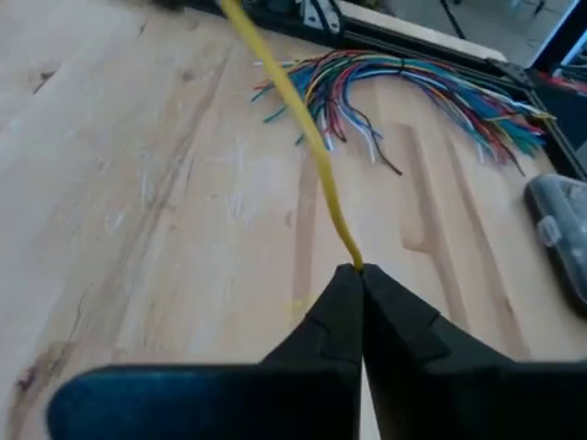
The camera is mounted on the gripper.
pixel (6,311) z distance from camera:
21.1 cm.
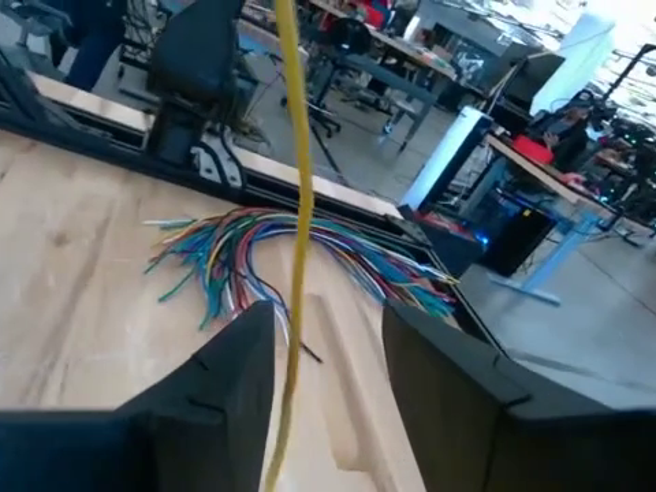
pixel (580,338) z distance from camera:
287.8 cm.
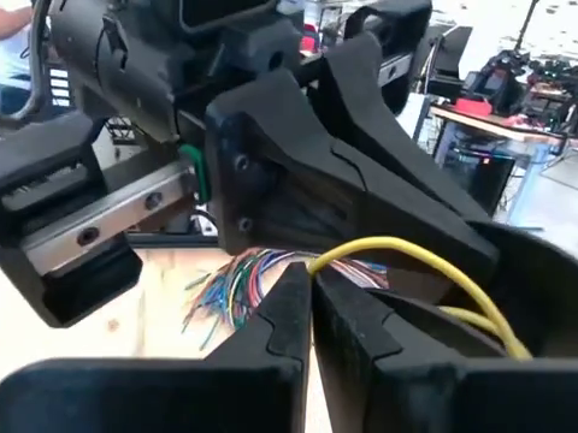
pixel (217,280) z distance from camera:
45.5 cm.
